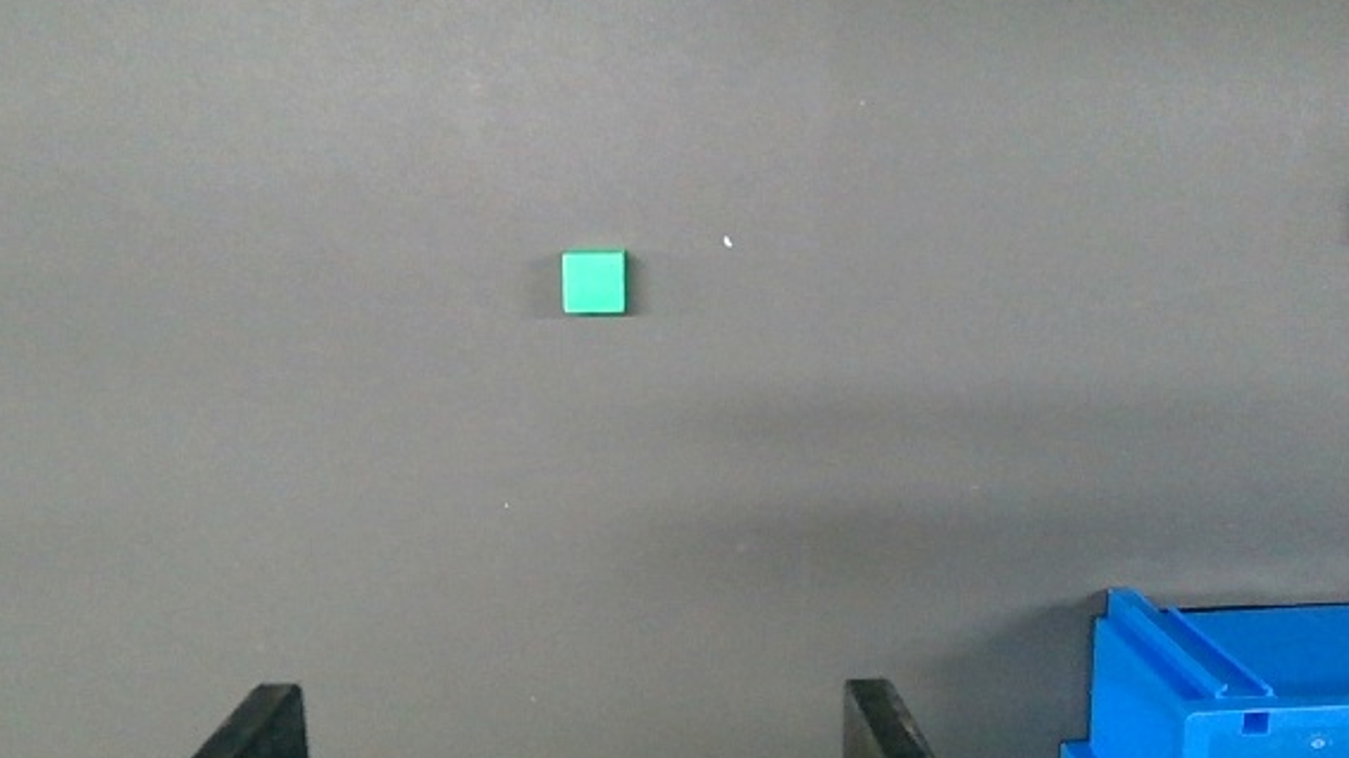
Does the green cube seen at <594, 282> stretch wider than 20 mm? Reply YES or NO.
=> YES.
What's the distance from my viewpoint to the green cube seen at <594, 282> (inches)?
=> 21.7
